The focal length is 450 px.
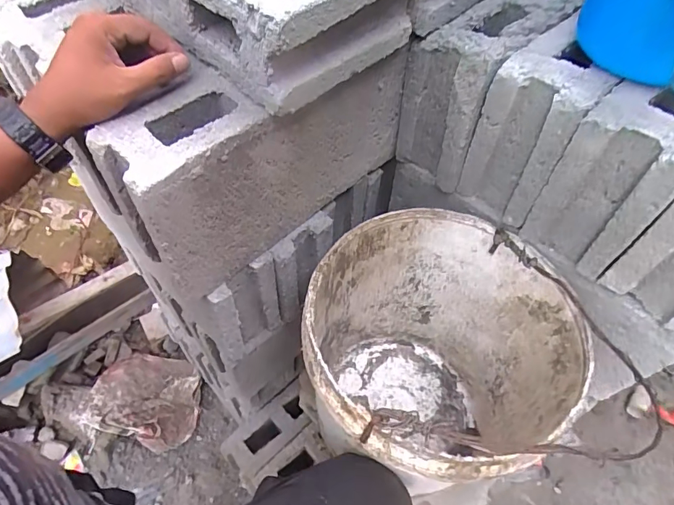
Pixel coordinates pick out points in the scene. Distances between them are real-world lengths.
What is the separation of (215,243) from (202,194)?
0.075 meters

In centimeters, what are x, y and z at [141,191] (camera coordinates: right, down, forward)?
(-15.9, -4.9, 34.9)

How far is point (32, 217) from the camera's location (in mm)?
1335

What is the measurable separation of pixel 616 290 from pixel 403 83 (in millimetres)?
326

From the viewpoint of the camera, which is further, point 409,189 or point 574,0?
point 409,189

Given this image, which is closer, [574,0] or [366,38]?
[366,38]

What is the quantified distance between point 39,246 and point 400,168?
120.7 cm

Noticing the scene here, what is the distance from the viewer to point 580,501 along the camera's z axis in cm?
125.6

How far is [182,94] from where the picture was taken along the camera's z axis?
403mm

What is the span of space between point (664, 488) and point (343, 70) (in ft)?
4.724

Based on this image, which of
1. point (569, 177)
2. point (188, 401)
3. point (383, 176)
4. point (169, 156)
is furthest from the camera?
point (188, 401)

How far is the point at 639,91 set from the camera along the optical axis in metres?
0.426

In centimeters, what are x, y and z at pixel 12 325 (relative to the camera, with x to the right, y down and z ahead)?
(-63.6, 14.2, 82.5)

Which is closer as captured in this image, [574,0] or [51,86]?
[51,86]

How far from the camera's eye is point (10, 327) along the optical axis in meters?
0.822

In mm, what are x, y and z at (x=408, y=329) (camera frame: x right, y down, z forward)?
(123, 139, 830)

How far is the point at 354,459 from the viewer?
1.746 feet

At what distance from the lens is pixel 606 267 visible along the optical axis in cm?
50.6

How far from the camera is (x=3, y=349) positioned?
0.799 meters

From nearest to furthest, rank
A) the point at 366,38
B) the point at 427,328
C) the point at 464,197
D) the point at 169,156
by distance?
the point at 169,156
the point at 366,38
the point at 464,197
the point at 427,328

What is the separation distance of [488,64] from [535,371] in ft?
1.251

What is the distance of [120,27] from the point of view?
0.360m

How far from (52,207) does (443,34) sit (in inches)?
54.27
